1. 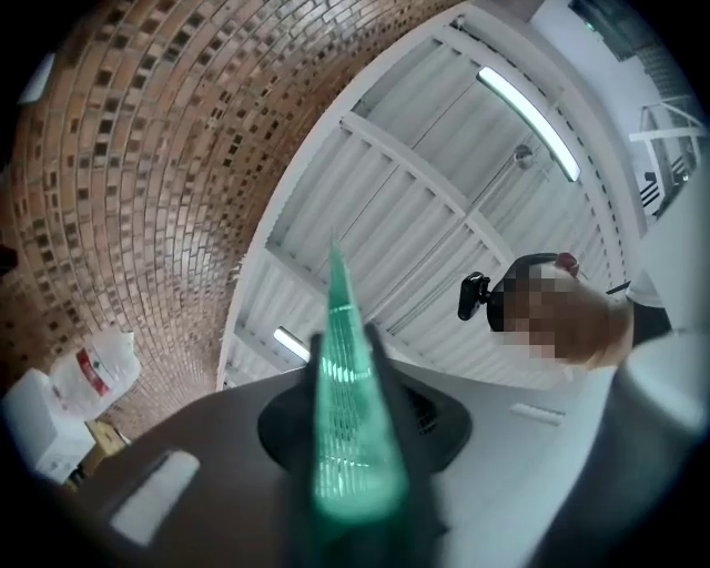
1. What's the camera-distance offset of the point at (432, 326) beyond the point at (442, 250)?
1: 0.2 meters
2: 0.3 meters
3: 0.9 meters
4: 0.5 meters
2
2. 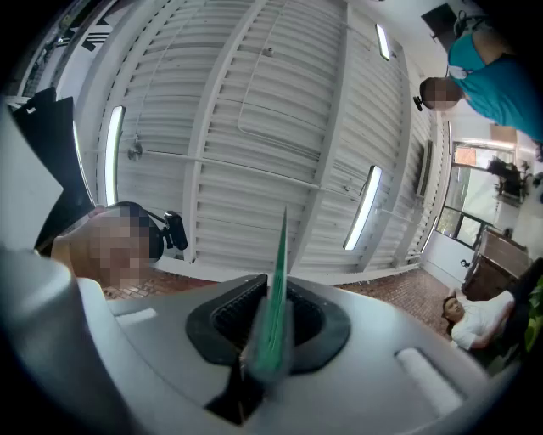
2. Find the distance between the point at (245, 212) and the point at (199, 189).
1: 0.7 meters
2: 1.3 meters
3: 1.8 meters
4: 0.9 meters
1
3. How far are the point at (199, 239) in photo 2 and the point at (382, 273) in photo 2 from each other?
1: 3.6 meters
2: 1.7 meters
1
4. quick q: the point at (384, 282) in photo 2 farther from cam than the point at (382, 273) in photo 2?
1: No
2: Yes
1
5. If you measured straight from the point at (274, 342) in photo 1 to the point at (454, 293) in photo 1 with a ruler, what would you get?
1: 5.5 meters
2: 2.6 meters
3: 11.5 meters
2
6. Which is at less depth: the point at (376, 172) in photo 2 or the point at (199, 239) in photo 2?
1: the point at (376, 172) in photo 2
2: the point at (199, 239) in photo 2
1
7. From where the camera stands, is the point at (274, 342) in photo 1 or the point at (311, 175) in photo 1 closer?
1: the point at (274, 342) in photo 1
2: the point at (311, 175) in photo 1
2
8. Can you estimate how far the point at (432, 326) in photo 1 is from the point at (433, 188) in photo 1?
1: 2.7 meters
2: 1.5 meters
2
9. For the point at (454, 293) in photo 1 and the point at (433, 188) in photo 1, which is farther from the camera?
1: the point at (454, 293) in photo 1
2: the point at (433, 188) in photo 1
1
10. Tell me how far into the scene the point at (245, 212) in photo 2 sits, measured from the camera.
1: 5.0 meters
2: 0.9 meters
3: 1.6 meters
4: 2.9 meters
3
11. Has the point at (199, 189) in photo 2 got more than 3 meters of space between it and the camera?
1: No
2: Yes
1
